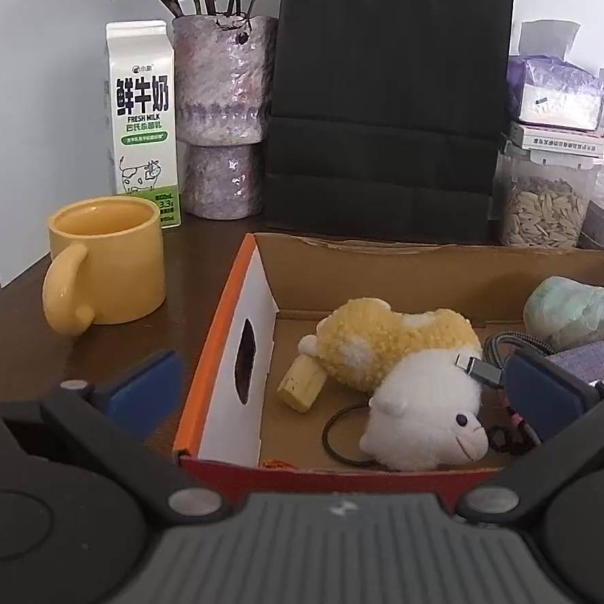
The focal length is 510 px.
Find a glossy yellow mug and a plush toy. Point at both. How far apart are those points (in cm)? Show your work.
Glossy yellow mug: pixel (104, 277), depth ~ 34.5 cm
Plush toy: pixel (357, 344), depth ~ 29.2 cm
Offset across the image ~ 18.7 cm
Depth offset = 34.5 - 29.2 = 5.3 cm
Distance = sqrt(offset across the image**2 + depth offset**2) = sqrt(18.7**2 + 5.3**2) = 19.4 cm
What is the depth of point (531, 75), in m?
0.48
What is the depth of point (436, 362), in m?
0.26
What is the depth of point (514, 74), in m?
0.50
